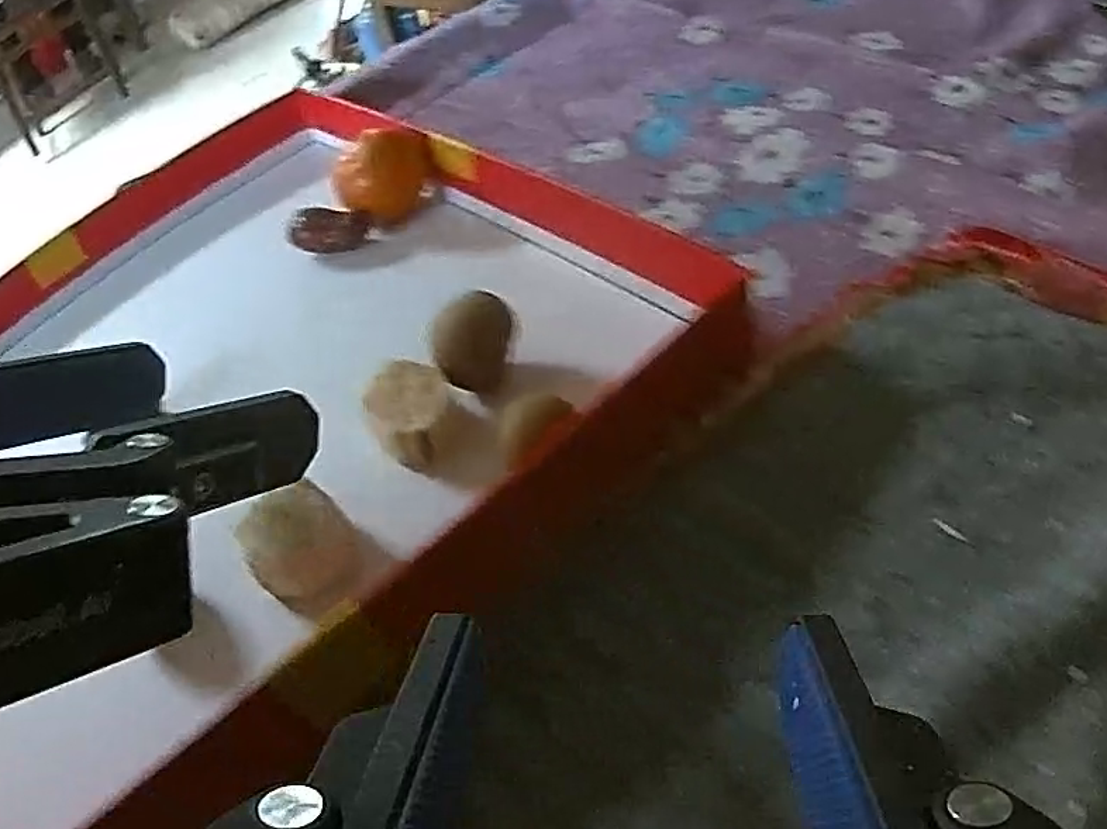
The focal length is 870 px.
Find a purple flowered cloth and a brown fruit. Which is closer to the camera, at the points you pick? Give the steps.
Purple flowered cloth: pixel (817, 97), depth: about 32.1 cm
Brown fruit: pixel (472, 332), depth: about 22.3 cm
Depths: 22.3 < 32.1
Closer: brown fruit
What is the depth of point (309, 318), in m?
0.27
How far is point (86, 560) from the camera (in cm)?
9.0
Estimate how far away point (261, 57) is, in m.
2.47
